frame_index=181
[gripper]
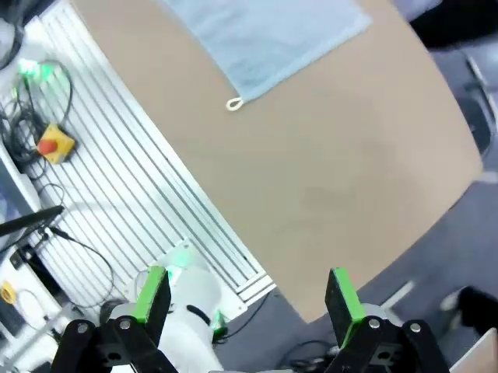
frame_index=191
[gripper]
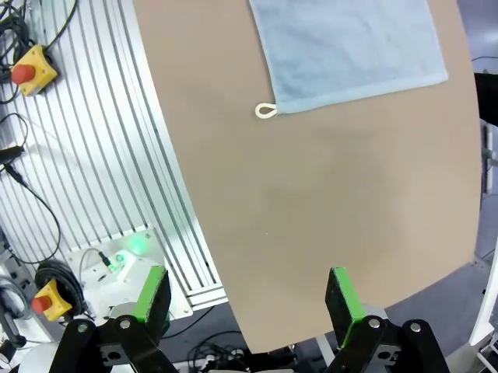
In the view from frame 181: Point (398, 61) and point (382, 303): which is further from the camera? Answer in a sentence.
Comparing how far point (398, 61) and point (382, 303) are from the camera, the farther is point (382, 303).
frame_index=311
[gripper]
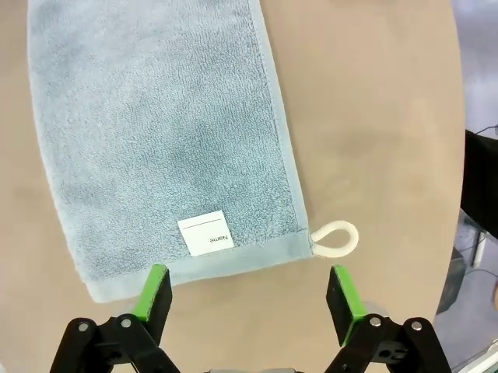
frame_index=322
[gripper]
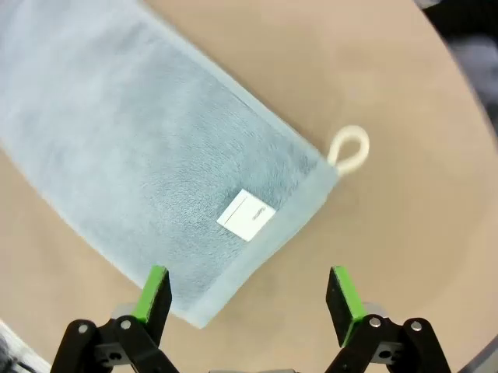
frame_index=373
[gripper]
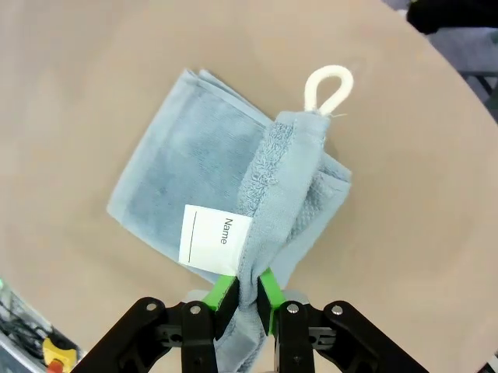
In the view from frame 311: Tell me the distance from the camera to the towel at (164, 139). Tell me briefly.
The towel at (164, 139) is at a depth of 177 millimeters.
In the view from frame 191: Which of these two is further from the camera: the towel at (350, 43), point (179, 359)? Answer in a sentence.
Measured from the camera, the farther of the towel at (350, 43) and point (179, 359) is point (179, 359).
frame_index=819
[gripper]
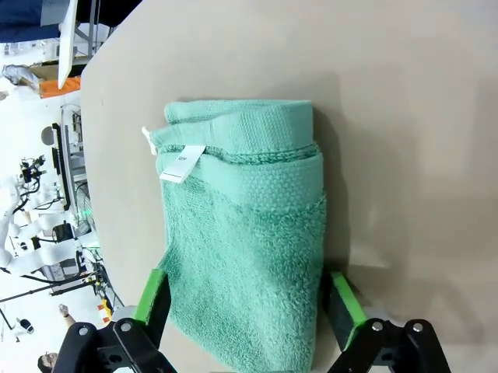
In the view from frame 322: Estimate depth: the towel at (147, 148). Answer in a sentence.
The distance from the camera to the towel at (147, 148) is 196 millimeters.
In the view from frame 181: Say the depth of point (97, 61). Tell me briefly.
The camera depth at point (97, 61) is 594 millimeters.
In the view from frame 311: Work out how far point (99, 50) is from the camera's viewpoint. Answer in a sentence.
Relative to the camera, point (99, 50) sits at a depth of 156 millimeters.
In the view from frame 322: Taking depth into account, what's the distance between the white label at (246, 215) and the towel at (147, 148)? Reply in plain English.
Straight-line distance, the white label at (246, 215) to the towel at (147, 148): 89 millimeters.
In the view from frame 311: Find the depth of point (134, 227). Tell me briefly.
The distance from the camera to point (134, 227) is 192 millimeters.
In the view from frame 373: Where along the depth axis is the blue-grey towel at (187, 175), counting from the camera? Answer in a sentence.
Looking through the camera, the blue-grey towel at (187, 175) is about 263 millimeters away.
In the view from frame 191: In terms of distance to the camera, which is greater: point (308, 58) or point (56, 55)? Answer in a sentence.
Checking point (308, 58) against point (56, 55), the farther from the camera turns out to be point (56, 55).
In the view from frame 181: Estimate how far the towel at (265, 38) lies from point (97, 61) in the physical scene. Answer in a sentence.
The segment joining point (97, 61) and the towel at (265, 38) has a length of 435 millimeters.
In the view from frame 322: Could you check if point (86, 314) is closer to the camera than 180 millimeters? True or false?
false
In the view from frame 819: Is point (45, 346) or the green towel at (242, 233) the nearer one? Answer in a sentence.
Measured from the camera, the closer of point (45, 346) and the green towel at (242, 233) is the green towel at (242, 233).
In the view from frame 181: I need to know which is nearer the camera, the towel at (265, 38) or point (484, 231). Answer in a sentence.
Of the towel at (265, 38) and point (484, 231), the camera is closer to the towel at (265, 38).
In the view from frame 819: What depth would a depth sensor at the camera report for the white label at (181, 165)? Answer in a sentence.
Relative to the camera, the white label at (181, 165) sits at a depth of 181 millimeters.
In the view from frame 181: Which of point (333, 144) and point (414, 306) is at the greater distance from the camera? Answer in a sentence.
Between point (333, 144) and point (414, 306), the greater distance from the camera belongs to point (414, 306).
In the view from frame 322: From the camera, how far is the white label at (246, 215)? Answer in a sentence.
The camera depth at the white label at (246, 215) is 211 millimeters.
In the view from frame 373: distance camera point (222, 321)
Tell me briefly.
Point (222, 321) sits 106 millimeters from the camera.
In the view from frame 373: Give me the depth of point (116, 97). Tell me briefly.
The camera's distance to point (116, 97) comes out to 250 millimeters.
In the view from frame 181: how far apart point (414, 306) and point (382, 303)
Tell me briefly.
Point (414, 306) and point (382, 303) are 287 millimeters apart.
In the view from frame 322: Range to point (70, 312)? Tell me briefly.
Point (70, 312) sits 238 millimeters from the camera.
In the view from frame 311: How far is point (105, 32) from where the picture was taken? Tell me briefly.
Measured from the camera, point (105, 32) is 153 millimeters away.
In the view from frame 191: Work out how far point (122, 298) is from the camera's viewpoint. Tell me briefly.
Measured from the camera, point (122, 298) is 459 millimeters away.
